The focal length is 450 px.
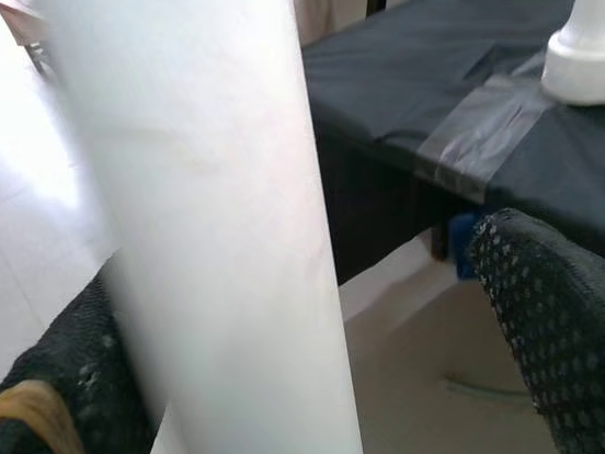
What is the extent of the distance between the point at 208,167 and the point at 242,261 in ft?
0.047

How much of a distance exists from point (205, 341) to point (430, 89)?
1.073 feet

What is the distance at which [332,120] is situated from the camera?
1.104 ft

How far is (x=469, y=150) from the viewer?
278mm

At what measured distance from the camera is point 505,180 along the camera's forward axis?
252mm

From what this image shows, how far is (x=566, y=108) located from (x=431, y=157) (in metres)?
0.109

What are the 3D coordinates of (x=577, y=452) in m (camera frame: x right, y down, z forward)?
(0.041, 0.034, 0.067)

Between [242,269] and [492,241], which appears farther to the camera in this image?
[492,241]

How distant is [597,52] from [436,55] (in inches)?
5.55

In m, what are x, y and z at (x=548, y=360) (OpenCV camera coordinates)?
(0.039, 0.021, 0.071)

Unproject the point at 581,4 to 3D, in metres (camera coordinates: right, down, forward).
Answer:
(0.174, -0.139, 0.274)

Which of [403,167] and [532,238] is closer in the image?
[532,238]

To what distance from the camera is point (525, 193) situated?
0.796 feet

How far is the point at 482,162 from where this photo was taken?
267 mm

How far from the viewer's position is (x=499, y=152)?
272 mm

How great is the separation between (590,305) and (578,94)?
0.937 ft

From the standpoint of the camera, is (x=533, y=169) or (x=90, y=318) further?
(x=533, y=169)

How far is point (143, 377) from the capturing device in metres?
0.069

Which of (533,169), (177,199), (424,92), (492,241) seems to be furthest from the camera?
(424,92)

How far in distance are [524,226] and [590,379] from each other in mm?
30

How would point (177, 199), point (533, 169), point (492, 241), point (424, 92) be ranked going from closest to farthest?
point (177, 199), point (492, 241), point (533, 169), point (424, 92)

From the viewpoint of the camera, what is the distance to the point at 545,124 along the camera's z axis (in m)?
0.289

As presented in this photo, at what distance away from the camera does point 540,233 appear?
81 millimetres
